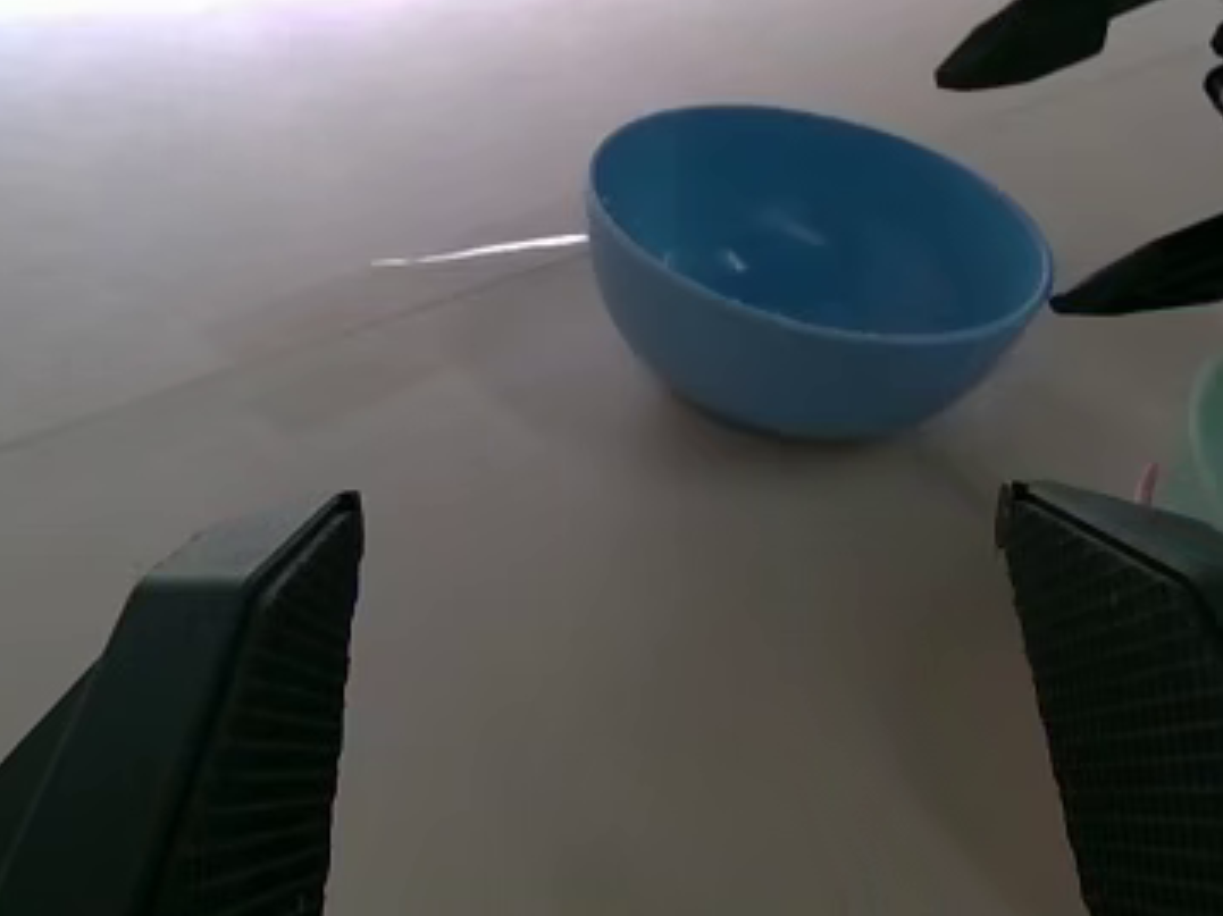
Is the blue bowl @ (815, 274) too wide to fit between gripper fingers that open to 0.05 meters? Reply YES or NO.

YES

Right or left: which way would the blue bowl @ (815, 274) need to move to be horizontally centred in the frame?

left

